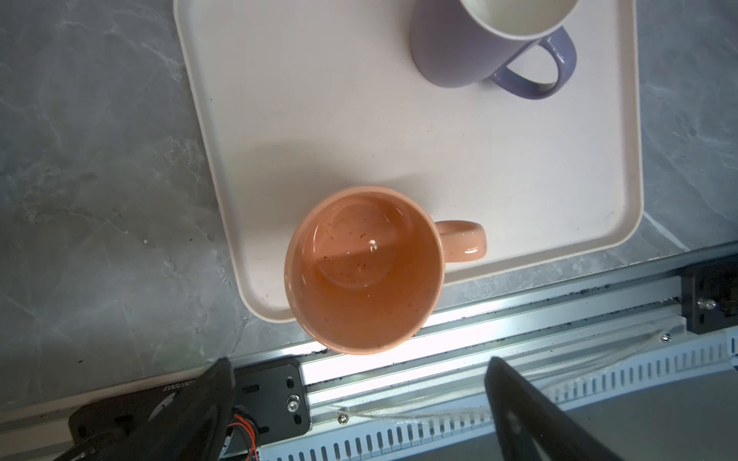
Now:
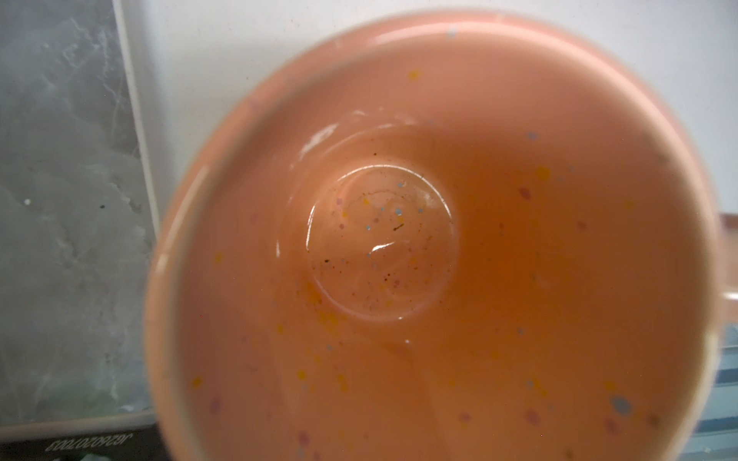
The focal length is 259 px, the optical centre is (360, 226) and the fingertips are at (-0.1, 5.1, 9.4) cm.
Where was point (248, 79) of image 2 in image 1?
[272, 162]
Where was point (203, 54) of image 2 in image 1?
[247, 150]
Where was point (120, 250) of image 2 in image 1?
[202, 264]
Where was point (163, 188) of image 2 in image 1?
[229, 226]
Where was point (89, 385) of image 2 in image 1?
[186, 348]
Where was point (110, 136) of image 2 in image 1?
[193, 199]
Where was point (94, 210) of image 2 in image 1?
[185, 242]
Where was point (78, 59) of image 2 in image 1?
[173, 158]
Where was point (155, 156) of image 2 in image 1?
[224, 209]
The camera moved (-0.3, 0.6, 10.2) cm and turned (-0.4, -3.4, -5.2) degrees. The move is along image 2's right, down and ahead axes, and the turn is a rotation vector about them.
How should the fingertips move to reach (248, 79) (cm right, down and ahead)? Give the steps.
Same point in image 1: (272, 162)
Lens distortion: small
Corrected for the turn = (272, 162) rotated by (0.4, 3.4, 5.2) degrees = (295, 154)
Shift in y = 154 − 79 = 75 px
Pixels from centre = 154 − 226 = -72 px
Depth = (focal length × move down − pixels from centre × move ahead) / shift = (259 × 0.6 − (-72) × 10.2) / 75 = (155.4 − (-734.4)) / 75 = 889.8 / 75 = 11.9 cm
Right of the camera ≈ -5.1 cm
Down from the camera ≈ -6.3 cm
Offset = (right, down, depth) − fingertips = (-5.1, -6.3, 11.9) − (-0.1, 5.1, 9.4) = (-5.0, -11.4, 2.5) cm
Would the fingertips close on that exact spot? no
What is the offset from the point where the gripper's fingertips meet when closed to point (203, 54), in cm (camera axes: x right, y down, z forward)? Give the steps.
Same point in image 1: (247, 150)
Lens distortion: small
Corrected for the turn = (247, 150) rotated by (0.4, 3.4, 5.2) degrees = (272, 141)
Shift in y = 141 − 54 = 87 px
Pixels from centre = 141 − 226 = -85 px
Depth = (focal length × move down − pixels from centre × move ahead) / shift = (259 × 0.6 − (-85) × 10.2) / 87 = (155.4 − (-867)) / 87 = 1022.4 / 87 = 11.8 cm
Right of the camera ≈ -7.1 cm
Down from the camera ≈ -7.4 cm
Offset = (right, down, depth) − fingertips = (-7.1, -7.4, 11.8) − (-0.1, 5.1, 9.4) = (-7.0, -12.5, 2.4) cm
Would the fingertips close on that exact spot? no
